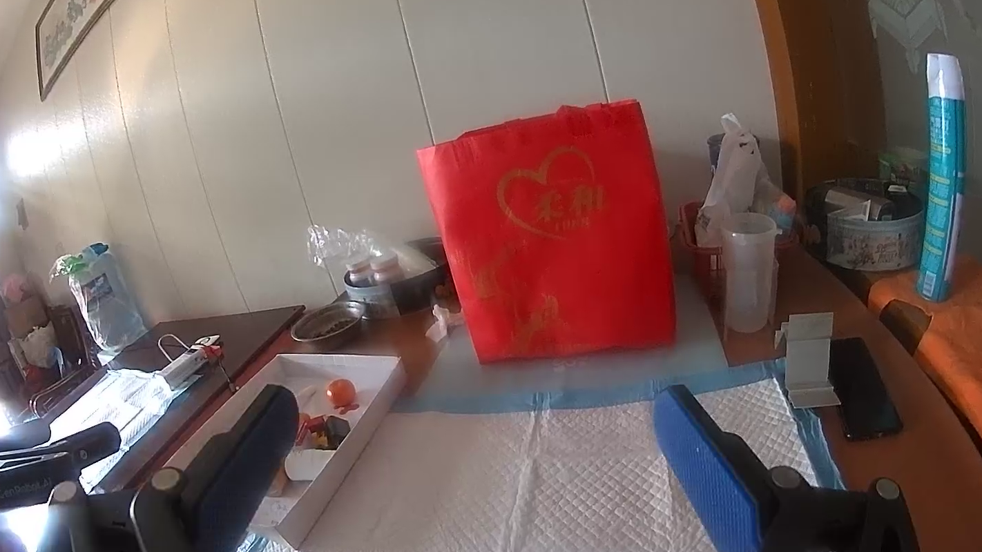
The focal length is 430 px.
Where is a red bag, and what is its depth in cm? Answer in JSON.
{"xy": [546, 208], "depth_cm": 44.6}
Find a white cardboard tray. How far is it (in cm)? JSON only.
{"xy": [289, 515], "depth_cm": 31.8}
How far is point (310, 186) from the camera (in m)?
1.036
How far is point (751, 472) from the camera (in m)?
0.065
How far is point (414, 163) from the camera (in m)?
0.951
